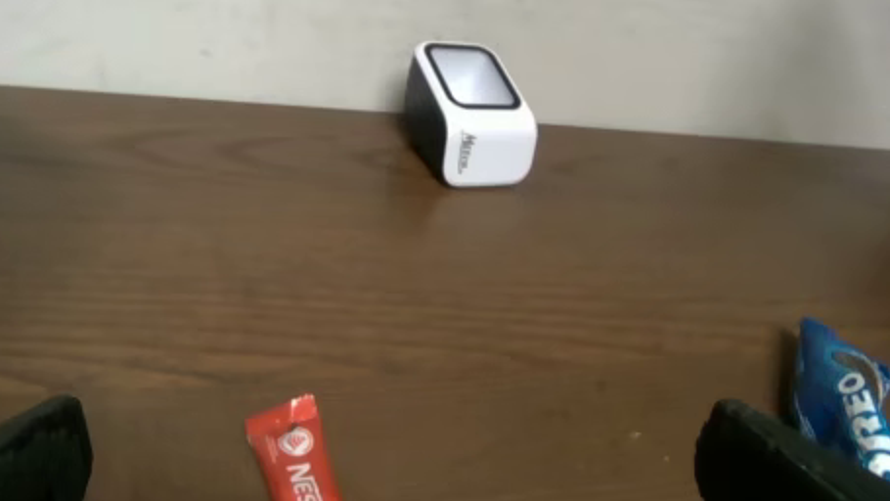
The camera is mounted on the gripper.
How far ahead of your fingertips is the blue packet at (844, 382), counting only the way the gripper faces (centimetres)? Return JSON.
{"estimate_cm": 18.3}

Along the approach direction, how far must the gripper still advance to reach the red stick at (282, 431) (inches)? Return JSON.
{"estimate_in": 5.6}

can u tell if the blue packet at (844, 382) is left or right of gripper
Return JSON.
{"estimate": "right"}

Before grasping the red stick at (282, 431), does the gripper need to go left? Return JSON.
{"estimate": true}

